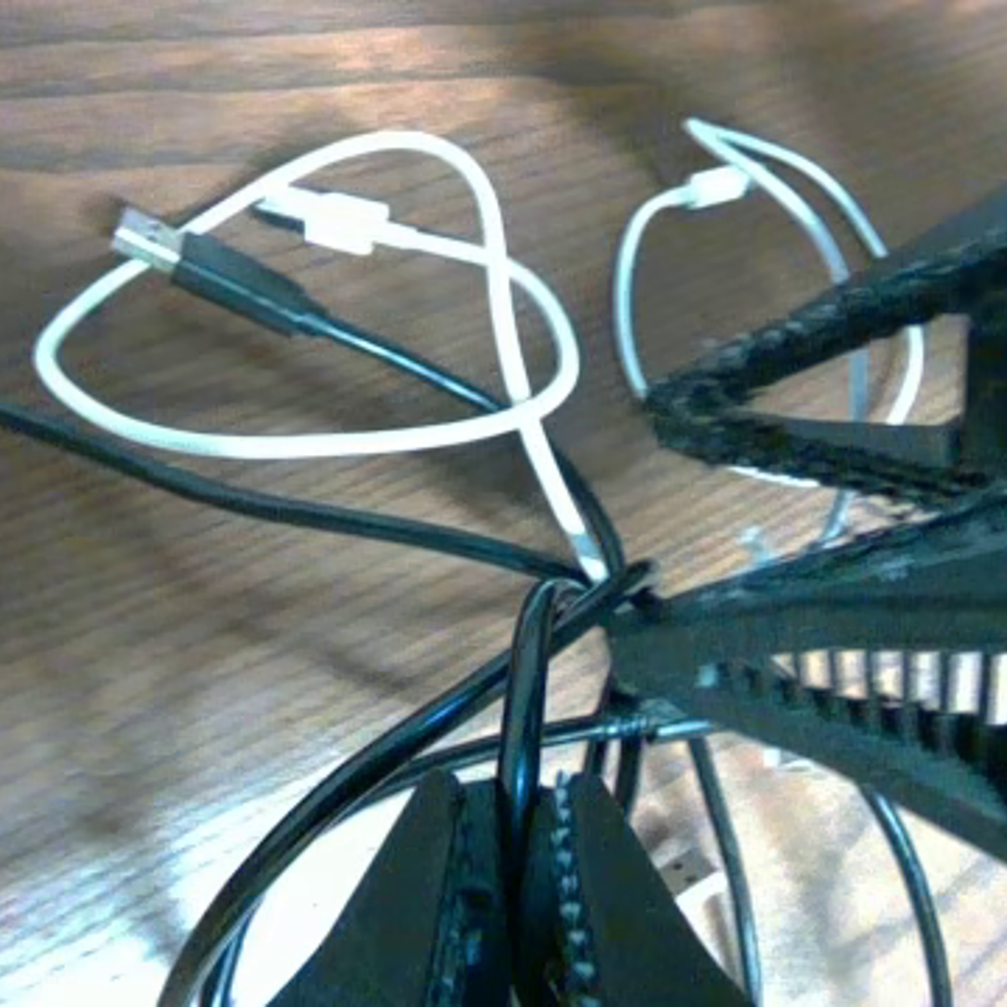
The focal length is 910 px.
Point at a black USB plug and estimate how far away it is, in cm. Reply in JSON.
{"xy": [197, 261], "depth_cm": 19.1}
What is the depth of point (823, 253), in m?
0.275
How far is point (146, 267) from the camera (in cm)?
19.3
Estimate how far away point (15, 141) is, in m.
0.187
